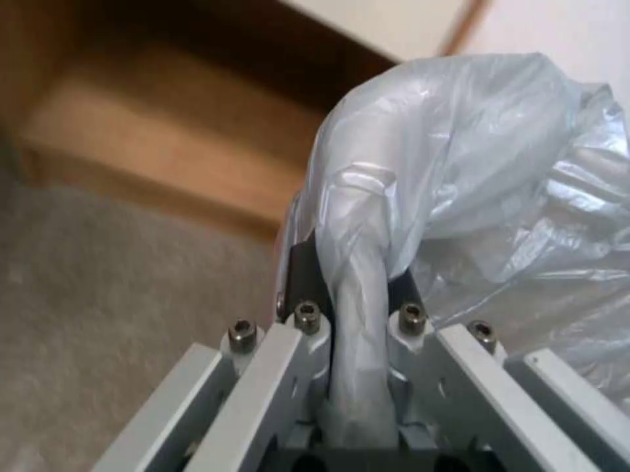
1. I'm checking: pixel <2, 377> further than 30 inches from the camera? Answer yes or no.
No
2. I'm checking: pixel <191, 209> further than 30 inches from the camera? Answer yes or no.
No
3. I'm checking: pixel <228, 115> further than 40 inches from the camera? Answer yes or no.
No
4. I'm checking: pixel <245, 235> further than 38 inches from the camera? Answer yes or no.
No
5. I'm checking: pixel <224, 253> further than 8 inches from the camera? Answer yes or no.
Yes
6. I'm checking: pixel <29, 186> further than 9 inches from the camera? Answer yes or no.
Yes
